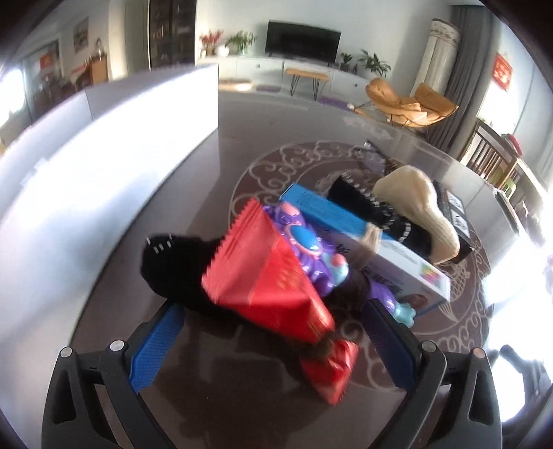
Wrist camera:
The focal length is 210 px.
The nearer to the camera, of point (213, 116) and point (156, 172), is point (156, 172).
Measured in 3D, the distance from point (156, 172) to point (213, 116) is 15 cm.
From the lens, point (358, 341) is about 14 cm away.
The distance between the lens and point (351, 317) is 15 cm.
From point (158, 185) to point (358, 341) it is 25 cm.
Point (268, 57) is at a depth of 189 cm.
